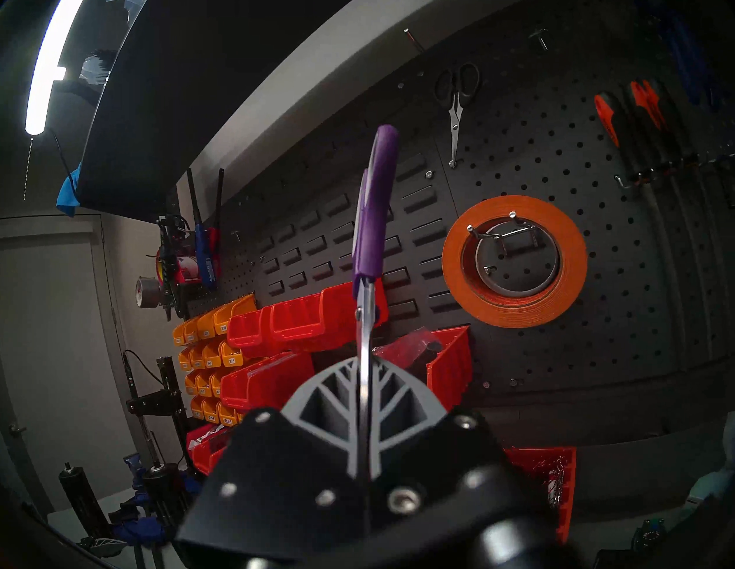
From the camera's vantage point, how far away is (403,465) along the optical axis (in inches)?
2.38

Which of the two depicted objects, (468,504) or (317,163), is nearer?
(468,504)

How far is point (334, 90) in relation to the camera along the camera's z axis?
0.610 metres

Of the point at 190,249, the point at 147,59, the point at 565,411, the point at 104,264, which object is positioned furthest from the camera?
the point at 104,264

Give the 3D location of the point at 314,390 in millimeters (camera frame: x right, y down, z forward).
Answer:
(-18, 36, 94)

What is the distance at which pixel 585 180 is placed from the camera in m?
0.290

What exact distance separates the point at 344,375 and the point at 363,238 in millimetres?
58

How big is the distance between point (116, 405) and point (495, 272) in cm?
255.6

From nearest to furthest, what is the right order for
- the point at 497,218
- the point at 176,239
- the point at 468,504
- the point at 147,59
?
the point at 468,504 < the point at 497,218 < the point at 147,59 < the point at 176,239

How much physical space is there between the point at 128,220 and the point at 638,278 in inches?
89.90

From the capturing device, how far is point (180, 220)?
0.947 meters

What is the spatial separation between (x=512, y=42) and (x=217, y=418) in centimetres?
96.8

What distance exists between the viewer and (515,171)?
13.13 inches

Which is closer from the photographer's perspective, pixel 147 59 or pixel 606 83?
pixel 606 83

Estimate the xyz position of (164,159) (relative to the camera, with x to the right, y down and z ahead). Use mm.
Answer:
(-558, -346, 698)

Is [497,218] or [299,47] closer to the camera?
[497,218]

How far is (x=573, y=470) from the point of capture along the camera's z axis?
0.843 feet

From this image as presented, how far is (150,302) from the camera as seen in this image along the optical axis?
2.496 ft

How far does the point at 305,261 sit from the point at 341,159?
201 mm

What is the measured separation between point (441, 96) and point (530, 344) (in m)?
0.328

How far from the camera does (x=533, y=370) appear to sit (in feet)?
1.127

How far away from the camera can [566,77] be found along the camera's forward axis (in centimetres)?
28.1

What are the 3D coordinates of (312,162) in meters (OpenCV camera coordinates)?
(-0.104, -0.230, 0.520)
